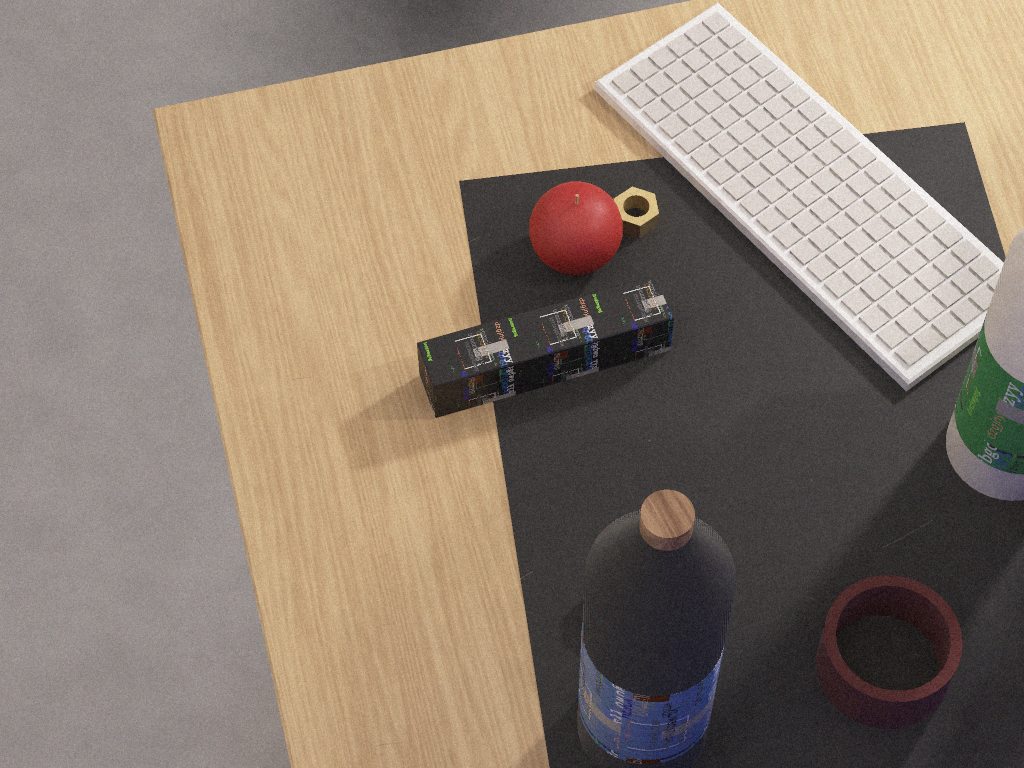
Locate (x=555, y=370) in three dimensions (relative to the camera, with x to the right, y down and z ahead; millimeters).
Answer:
(32, -10, 1587)

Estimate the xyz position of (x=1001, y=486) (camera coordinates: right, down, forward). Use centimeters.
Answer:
(34.6, 7.2, 153.8)

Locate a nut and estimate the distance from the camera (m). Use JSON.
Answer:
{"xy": [642, 203], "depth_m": 1.676}

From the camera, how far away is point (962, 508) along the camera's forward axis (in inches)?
61.02

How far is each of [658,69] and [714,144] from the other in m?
0.087

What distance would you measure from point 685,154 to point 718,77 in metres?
0.079

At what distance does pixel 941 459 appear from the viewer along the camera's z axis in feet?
5.151

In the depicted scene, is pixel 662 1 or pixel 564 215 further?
pixel 662 1

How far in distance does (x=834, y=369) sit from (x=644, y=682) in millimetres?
398

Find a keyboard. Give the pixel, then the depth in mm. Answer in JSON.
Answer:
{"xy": [810, 193], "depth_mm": 1669}

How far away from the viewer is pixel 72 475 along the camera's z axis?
232.4cm

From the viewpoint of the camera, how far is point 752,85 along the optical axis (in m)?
1.725

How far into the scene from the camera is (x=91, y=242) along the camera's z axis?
97.48 inches

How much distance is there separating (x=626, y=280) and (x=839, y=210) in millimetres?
173

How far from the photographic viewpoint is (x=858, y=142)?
66.65 inches

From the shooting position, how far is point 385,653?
4.910 feet

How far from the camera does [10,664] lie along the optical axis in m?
2.214

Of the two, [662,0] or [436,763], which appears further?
[662,0]
